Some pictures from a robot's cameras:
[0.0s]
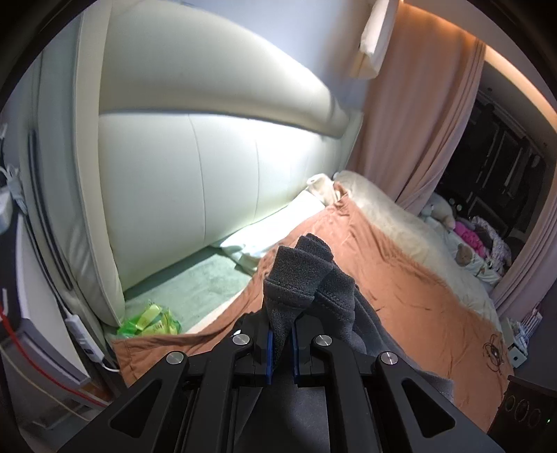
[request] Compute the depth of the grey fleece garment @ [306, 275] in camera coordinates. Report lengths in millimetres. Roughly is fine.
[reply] 103
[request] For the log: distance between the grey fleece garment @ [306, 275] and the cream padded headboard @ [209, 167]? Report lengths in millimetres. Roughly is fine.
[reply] 424
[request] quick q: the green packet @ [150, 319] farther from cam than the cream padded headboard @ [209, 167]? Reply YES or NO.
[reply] NO
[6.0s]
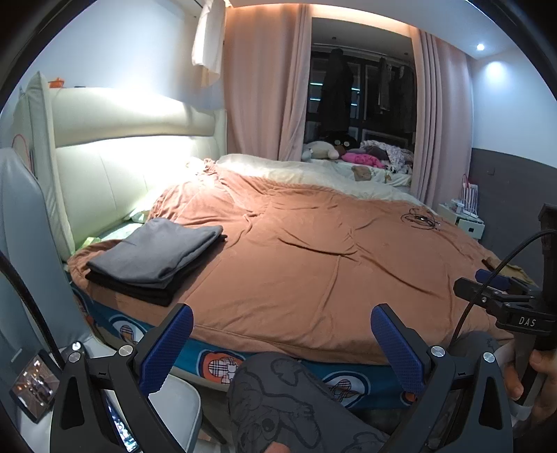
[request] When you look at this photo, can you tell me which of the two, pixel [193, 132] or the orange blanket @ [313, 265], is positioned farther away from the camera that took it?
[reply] pixel [193, 132]
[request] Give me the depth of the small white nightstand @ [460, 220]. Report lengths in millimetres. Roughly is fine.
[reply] 1354
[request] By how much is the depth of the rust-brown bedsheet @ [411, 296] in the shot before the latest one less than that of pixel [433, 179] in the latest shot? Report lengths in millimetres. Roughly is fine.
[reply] 784
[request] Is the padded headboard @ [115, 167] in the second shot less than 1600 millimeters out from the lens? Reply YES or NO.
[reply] YES
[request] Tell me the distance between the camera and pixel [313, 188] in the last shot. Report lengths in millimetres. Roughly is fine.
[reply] 1236
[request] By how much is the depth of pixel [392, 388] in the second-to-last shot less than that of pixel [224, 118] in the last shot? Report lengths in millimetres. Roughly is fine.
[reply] 1585
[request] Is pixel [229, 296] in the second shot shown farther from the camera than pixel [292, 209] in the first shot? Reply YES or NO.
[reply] NO
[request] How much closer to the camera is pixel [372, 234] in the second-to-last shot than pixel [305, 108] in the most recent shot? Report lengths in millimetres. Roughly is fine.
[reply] 644
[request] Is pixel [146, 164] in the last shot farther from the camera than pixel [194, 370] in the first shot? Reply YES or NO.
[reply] YES
